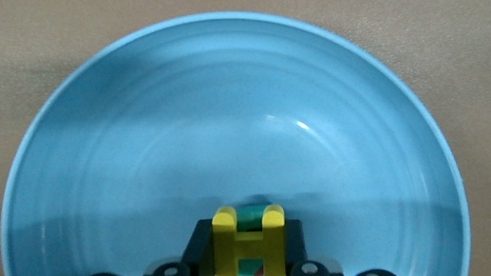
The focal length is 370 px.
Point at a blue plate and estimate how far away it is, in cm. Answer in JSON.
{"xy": [202, 112], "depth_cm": 16.9}
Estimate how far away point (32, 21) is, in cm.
17.5
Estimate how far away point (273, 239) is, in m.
0.141
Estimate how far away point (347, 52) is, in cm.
14.7
